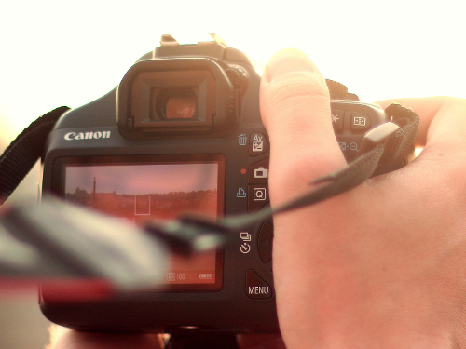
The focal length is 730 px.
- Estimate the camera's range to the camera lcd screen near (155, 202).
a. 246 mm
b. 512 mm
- a
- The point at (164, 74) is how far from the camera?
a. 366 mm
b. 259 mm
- b
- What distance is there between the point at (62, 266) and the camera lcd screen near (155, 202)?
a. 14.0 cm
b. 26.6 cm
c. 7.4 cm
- a
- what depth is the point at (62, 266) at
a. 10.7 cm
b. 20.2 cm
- a
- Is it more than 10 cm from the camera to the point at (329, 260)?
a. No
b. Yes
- b
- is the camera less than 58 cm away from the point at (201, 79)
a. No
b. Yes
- b
